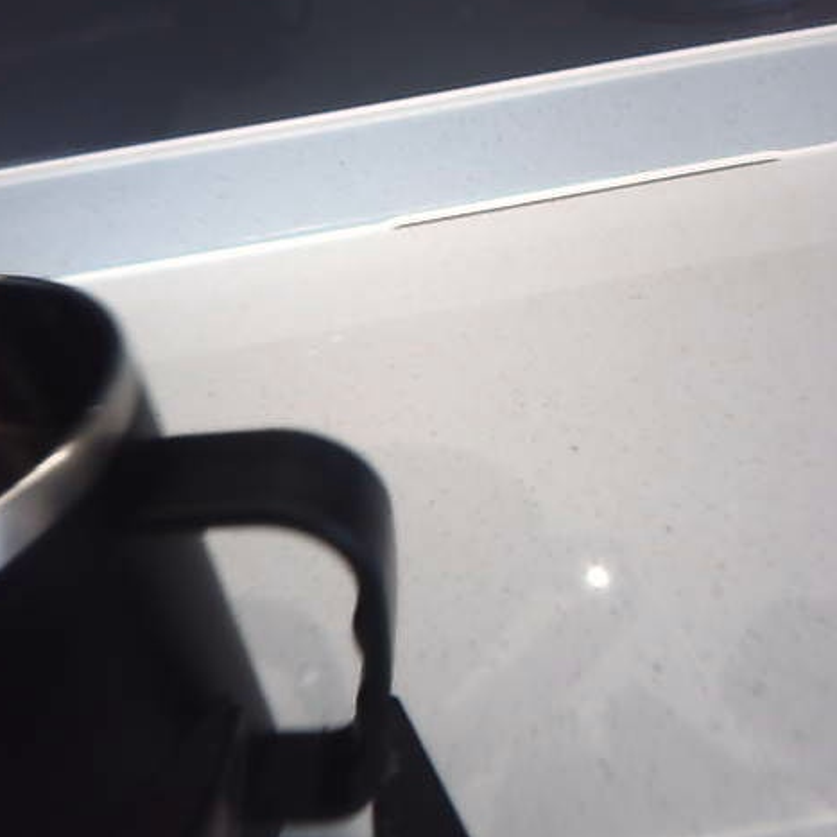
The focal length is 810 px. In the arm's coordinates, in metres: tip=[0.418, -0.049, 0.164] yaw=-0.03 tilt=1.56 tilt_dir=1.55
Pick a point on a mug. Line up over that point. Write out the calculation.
Mug: at (31, 669)
Spot straight below the gripper: below the picture
Error right in the picture ≈ -0.034 m
Error up in the picture ≈ 0.004 m
Picture right, in the arm's axes = (cos(yaw), sin(yaw)) = (cos(-0.03), sin(-0.03)) = (1.000, -0.030)
Picture up, in the arm's axes = (-sin(yaw), cos(yaw)) = (0.030, 1.000)
Move = error right × picture right + error up × picture up = -0.034 × (1.000, -0.030) + 0.004 × (0.030, 1.000) = (-0.034, 0.005) m
New position = tip + move = (0.418, -0.049) + (-0.034, 0.005) = (0.384, -0.044) m
Distance to move = √((-0.034)² + 0.005²) = 0.034 m
Lined up already (within 0.02 m)? 0.034 ≥ 0.02, so no
